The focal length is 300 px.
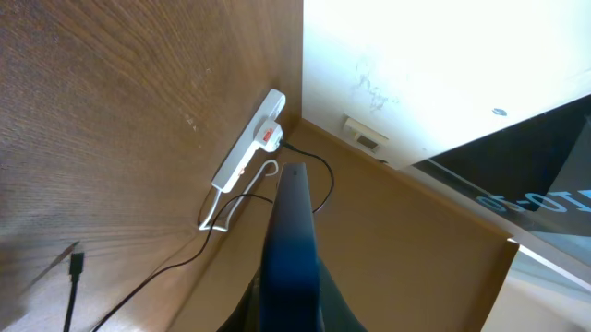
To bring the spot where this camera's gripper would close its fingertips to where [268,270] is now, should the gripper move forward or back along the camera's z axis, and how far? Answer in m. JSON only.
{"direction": "back", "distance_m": 0.019}

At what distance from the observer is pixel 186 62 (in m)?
0.269

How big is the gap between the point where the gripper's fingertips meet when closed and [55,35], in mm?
174

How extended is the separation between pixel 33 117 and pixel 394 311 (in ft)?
3.219

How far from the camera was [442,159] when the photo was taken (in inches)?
31.83

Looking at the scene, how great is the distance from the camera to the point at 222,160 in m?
0.496

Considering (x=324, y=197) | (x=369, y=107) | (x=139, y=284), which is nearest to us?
(x=139, y=284)

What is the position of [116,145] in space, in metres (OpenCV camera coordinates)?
(-0.147, -0.017, 0.245)

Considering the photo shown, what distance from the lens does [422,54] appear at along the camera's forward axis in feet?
1.372

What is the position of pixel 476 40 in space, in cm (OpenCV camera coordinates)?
(21.1, -14.9, 34.9)

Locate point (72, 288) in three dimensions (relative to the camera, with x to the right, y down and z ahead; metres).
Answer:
(-0.220, 0.120, 0.292)

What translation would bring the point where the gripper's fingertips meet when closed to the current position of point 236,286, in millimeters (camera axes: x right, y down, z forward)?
(-179, 330, 811)

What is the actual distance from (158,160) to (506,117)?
18.89 inches

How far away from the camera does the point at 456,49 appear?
377mm

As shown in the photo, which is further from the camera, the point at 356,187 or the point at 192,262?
the point at 356,187

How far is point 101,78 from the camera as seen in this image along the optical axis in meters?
0.196

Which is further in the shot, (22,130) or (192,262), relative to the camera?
(192,262)

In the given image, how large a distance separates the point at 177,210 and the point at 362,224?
0.646m

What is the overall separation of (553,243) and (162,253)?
1083mm

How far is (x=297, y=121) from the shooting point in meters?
0.965

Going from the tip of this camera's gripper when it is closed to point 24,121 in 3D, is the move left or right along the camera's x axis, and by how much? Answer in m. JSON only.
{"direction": "left", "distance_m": 0.151}

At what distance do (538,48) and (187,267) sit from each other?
0.716 meters

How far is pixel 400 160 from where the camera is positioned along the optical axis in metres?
0.860

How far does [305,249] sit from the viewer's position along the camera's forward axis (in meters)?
0.082

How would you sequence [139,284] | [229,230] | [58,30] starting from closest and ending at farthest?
[58,30] → [139,284] → [229,230]

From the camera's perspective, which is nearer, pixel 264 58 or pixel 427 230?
pixel 264 58

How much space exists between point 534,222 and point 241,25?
970mm
